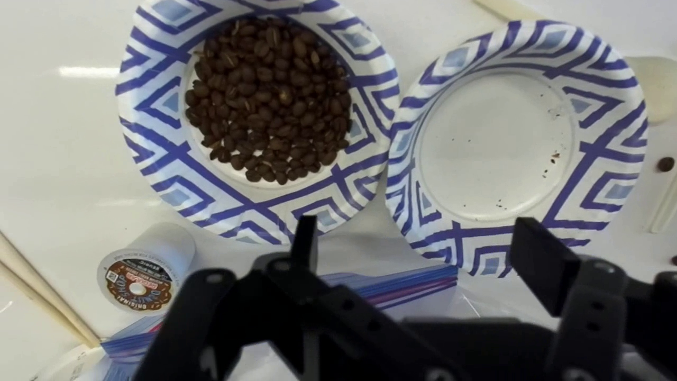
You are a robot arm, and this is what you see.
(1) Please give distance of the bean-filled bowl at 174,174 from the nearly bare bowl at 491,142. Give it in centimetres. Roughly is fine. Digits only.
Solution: 20
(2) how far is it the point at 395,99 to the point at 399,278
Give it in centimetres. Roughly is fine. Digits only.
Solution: 11
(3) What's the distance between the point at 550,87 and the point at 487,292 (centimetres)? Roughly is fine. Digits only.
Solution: 15
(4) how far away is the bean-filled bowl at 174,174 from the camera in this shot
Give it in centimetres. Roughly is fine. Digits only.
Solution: 22
